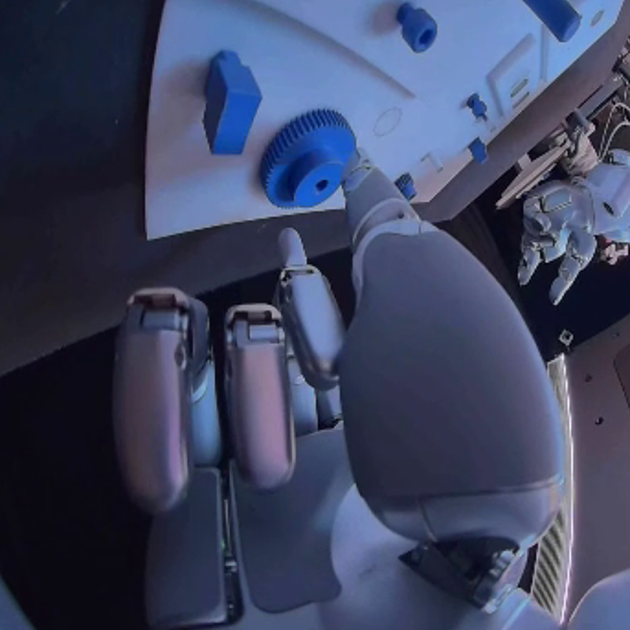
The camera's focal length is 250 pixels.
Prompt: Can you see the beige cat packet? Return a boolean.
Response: False

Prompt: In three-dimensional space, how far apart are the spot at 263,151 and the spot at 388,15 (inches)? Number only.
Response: 3.4

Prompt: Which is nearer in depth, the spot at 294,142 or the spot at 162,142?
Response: spot at 162,142

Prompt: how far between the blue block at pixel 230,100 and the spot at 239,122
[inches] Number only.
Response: 0.3

